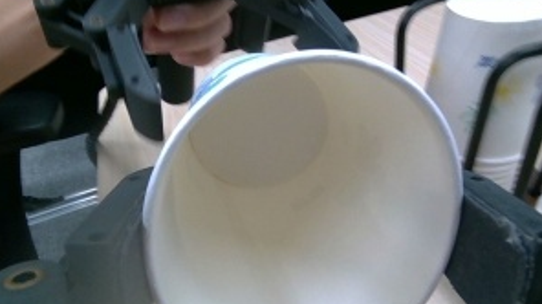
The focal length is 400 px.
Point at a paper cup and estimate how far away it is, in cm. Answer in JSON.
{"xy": [303, 193], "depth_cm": 14.4}
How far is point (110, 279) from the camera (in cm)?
6.5
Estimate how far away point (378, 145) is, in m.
0.107
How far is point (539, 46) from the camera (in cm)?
17.7
